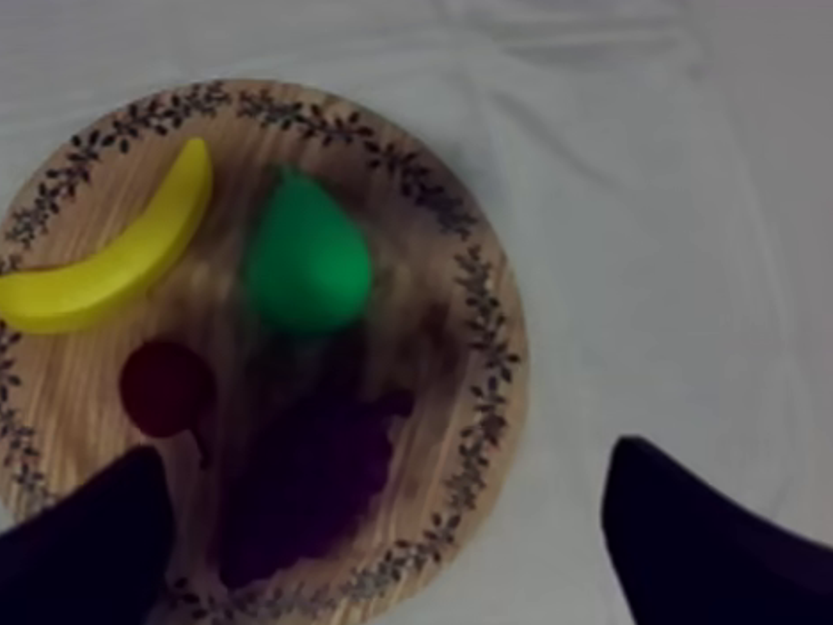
the round wooden board at [489, 329] depth value:
38 cm
small red fruit position in the image:
[167, 386]
width of the green pear:
6 cm
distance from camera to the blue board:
Not found
banana position in the image:
[93, 267]
